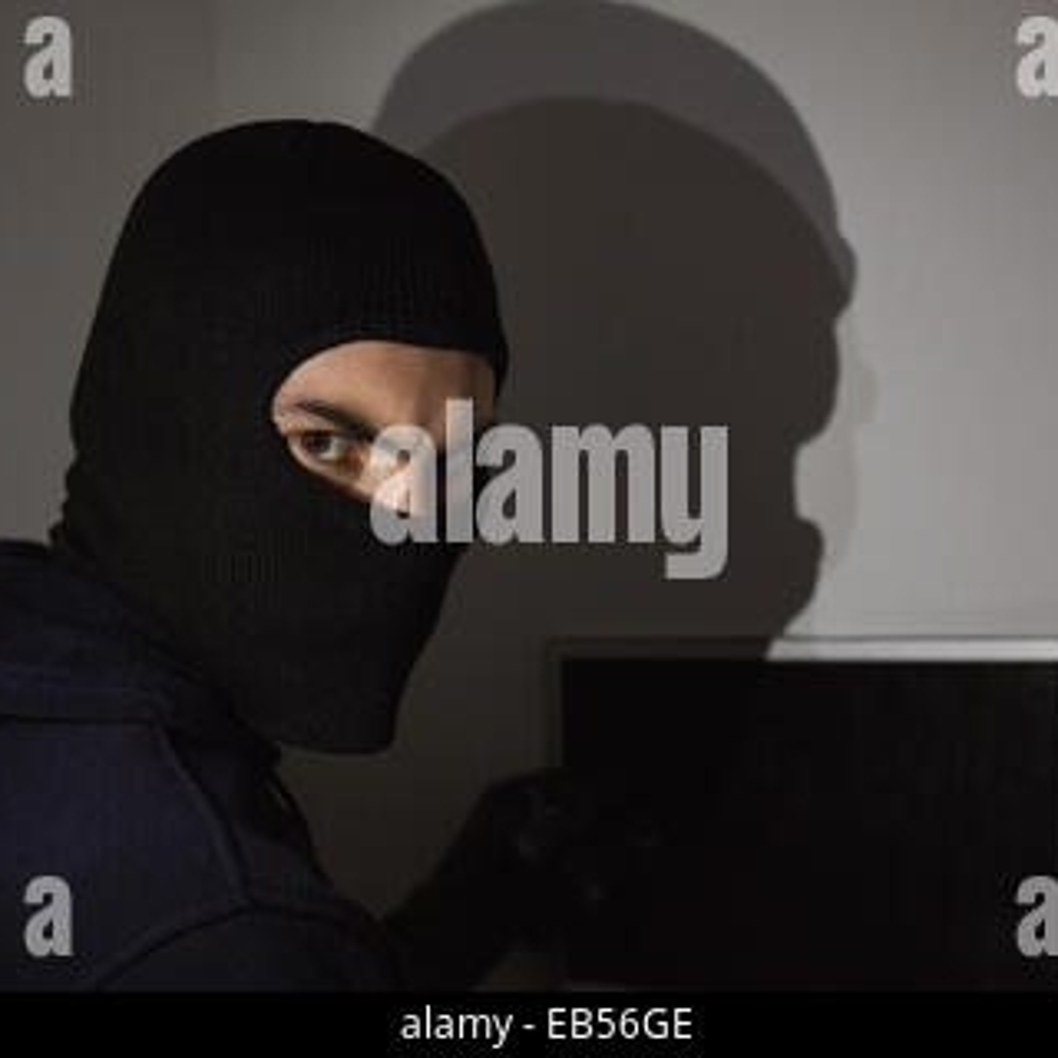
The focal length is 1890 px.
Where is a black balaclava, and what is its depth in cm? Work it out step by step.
Pixel: (216, 444)
Edge pixels: (256, 729), (282, 127)
Size in the image = √((282 - 256)² + (729 - 127)²) = 603 px
Real size ≈ 28.3 cm
Depth = focal length × real size / size in the image = 1890 × 28.3 / 603 = 88.7 cm
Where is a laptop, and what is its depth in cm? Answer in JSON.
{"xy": [834, 811], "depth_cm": 111.6}
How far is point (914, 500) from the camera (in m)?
1.103
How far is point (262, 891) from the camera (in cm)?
78.2
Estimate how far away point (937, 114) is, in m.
1.095
